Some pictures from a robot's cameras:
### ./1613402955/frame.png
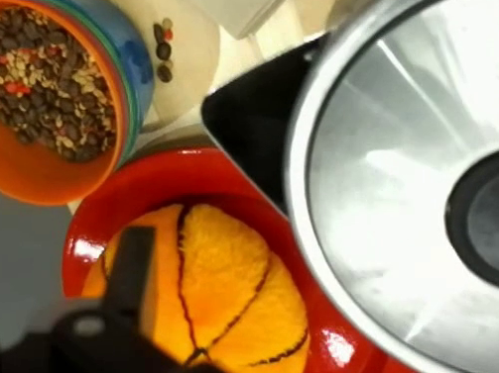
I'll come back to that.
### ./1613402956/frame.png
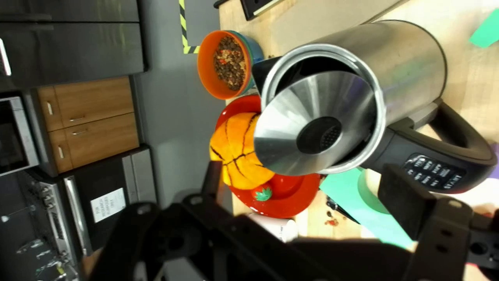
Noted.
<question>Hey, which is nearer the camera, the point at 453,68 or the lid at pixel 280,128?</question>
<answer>lid at pixel 280,128</answer>
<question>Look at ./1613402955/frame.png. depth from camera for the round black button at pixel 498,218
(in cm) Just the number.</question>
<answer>16.2</answer>
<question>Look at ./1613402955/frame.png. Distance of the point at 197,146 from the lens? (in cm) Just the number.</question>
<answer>45.4</answer>
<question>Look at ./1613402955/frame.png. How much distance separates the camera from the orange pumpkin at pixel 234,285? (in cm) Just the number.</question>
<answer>39.1</answer>
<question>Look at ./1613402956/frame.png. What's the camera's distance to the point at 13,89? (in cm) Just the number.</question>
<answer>168.1</answer>
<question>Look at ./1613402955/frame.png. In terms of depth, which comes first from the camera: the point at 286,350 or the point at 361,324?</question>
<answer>point at 361,324</answer>
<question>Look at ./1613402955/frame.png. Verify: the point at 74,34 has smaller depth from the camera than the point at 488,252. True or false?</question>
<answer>false</answer>
